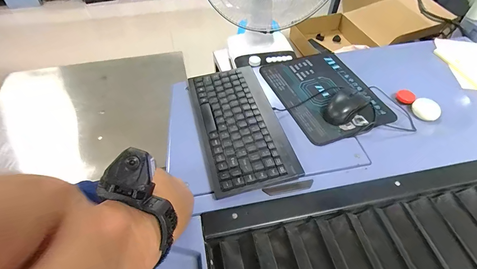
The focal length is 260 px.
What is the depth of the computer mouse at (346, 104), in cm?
53.4
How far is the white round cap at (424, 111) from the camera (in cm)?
57.5
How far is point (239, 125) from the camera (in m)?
0.481
